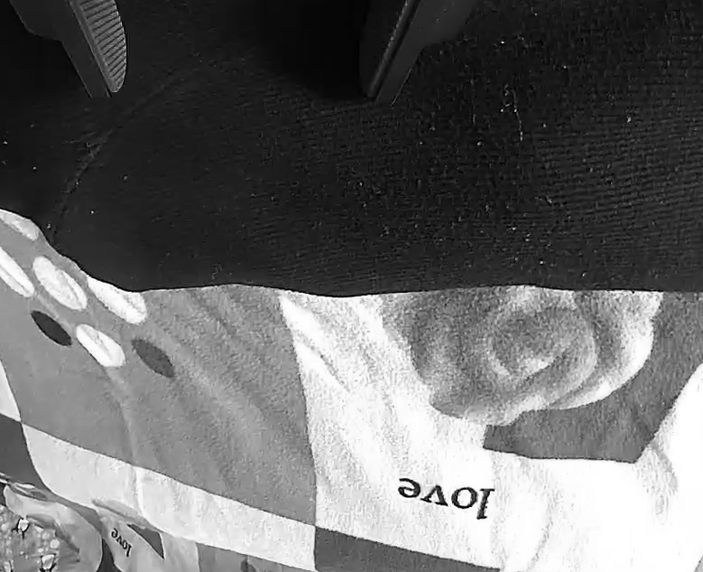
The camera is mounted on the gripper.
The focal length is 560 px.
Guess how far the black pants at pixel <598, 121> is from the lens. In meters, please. Maybe 0.107 metres.
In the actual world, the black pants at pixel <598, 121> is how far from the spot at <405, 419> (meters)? Around 0.194 metres, point to point.
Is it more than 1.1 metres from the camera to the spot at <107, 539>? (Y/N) N.
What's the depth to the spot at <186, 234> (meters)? It's roughly 0.160 metres from the lens.
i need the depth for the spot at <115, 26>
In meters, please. Approximately 0.099 metres.
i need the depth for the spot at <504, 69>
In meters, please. Approximately 0.107 metres.
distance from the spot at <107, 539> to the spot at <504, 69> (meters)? I'd say 1.037 metres.
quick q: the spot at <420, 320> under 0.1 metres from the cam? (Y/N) N.
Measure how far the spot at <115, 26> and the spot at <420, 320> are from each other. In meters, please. The distance is about 0.153 metres.
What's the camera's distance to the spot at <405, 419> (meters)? It's 0.272 metres away.
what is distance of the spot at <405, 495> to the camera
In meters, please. I'd say 0.306 metres.
